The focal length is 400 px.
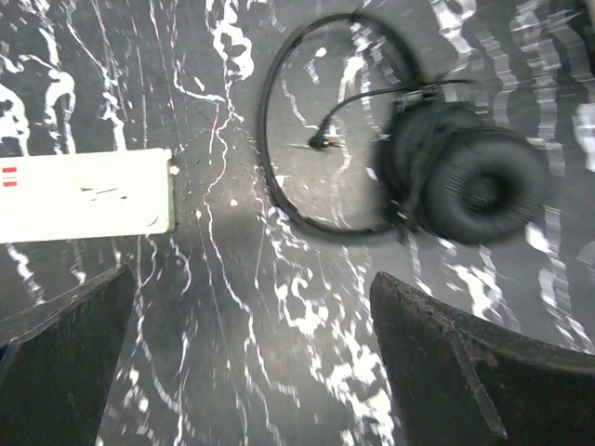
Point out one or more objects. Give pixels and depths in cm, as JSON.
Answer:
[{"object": "black headphones", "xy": [462, 181], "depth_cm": 23.9}]

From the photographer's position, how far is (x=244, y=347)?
0.29 m

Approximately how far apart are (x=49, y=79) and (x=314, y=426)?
0.32m

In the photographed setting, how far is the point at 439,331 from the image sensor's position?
9.6cm

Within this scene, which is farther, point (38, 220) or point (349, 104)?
point (349, 104)

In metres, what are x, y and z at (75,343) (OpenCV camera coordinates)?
(-0.058, 0.032, 0.099)

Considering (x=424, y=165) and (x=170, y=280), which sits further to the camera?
(x=170, y=280)

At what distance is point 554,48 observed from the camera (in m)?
0.32

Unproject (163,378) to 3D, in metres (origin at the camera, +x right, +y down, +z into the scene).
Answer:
(-0.098, 0.114, 0.284)

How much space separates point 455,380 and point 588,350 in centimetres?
30.8

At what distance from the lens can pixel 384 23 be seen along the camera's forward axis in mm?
277

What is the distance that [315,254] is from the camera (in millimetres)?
297

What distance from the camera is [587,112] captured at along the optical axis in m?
0.32

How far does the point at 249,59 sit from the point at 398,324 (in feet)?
0.77

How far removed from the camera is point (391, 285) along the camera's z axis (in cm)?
12.9

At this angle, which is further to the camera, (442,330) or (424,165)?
(424,165)

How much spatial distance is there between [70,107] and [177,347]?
0.19 metres

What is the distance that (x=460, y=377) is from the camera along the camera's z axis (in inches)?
3.40
